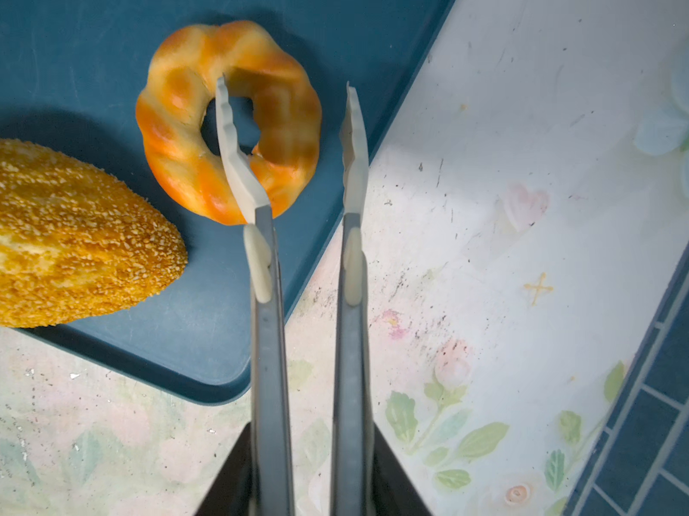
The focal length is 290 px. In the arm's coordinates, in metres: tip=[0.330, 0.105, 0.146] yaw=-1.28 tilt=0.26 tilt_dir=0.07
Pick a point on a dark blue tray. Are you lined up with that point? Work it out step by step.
Dark blue tray: pixel (33, 70)
Where the gripper would land: (293, 306)
Error right in the picture ≈ -0.152 m
Error up in the picture ≈ 0.141 m
Picture right, in the arm's axes = (cos(yaw), sin(yaw)) = (cos(-1.28), sin(-1.28)) = (0.287, -0.958)
Picture up, in the arm's axes = (-sin(yaw), cos(yaw)) = (0.958, 0.287)
Move = error right × picture right + error up × picture up = -0.152 × (0.287, -0.958) + 0.141 × (0.958, 0.287) = (0.091, 0.186) m
Goal = tip + move = (0.330, 0.105) + (0.091, 0.186) = (0.421, 0.291) m
Length of the move = √(0.091² + 0.186²) = 0.207 m
Lined up (within 0.02 m)? 0.207 ≥ 0.02, so no
